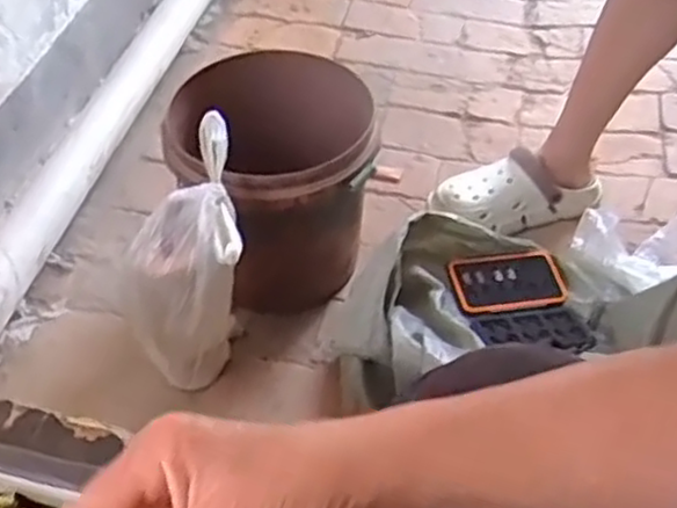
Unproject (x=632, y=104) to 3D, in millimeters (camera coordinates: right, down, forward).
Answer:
(514, -260, 1402)

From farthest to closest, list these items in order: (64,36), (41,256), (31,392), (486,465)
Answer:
1. (64,36)
2. (41,256)
3. (31,392)
4. (486,465)

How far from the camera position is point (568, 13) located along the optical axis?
168.4 cm

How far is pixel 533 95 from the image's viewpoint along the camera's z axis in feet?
4.83

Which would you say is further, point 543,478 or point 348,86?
point 348,86

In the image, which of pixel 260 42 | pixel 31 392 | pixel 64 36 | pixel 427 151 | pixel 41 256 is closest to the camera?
pixel 31 392

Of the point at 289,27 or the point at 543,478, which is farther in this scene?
the point at 289,27

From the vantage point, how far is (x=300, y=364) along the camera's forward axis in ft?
3.40

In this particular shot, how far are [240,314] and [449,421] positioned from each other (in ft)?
2.51

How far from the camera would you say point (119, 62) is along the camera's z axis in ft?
4.52

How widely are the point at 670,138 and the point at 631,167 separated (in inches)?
4.16

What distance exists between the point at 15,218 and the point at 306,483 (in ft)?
2.94

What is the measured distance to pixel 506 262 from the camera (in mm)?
919

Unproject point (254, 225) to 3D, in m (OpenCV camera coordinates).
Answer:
(-0.098, -0.033, 0.953)

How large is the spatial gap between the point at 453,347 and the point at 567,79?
900 mm

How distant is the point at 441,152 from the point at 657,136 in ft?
1.20

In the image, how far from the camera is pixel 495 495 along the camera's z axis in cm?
35.0

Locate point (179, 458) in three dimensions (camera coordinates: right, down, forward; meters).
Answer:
(-0.062, 0.080, 0.319)

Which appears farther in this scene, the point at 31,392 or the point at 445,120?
the point at 445,120

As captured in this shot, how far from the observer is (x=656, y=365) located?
37.9cm

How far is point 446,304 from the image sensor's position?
2.786 feet

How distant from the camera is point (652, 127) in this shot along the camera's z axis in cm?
136.5

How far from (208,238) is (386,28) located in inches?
35.00
